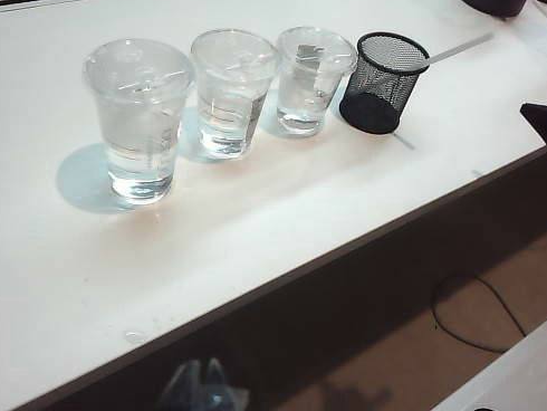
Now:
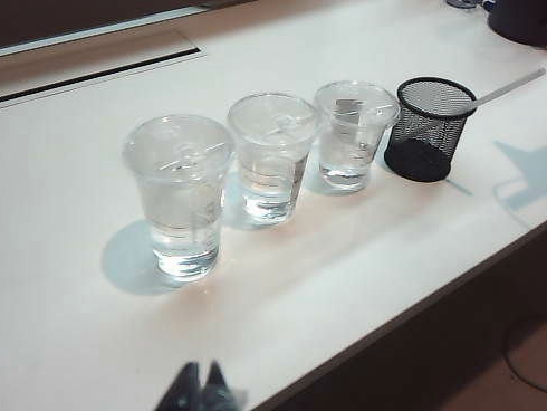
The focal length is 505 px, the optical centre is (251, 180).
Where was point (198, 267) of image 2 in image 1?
[151, 191]
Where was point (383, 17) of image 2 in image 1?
out of view
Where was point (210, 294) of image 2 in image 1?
[161, 217]
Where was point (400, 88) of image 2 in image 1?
[360, 41]
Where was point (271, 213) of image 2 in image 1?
[226, 149]
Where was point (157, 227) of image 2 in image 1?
[114, 148]
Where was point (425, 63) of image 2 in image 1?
[389, 20]
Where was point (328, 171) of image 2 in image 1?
[284, 114]
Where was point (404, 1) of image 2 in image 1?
out of view
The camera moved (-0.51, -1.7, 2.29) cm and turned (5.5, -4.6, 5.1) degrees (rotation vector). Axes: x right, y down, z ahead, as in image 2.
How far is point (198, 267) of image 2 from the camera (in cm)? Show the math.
Match in image 1: (151, 191)
Lens distortion: small
With the camera's turn undone = (151, 191) rotated by (-5.5, 4.6, -5.1) degrees = (195, 246)
Shift in y = 246 - 267 = -21 px
Pixels from centre = 246 - 180 = 66 px
Depth = (focal length · move down - pixels from centre · move ahead) / shift = (505 · (-1.7) - 66 · 2.29) / (-21) = (-858.5 - 151.14) / (-21) = -1009.64 / (-21) = 48.1 cm
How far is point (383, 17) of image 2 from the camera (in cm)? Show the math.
Match in image 1: out of view, so can't triangulate
Depth ≈ 101.2 cm
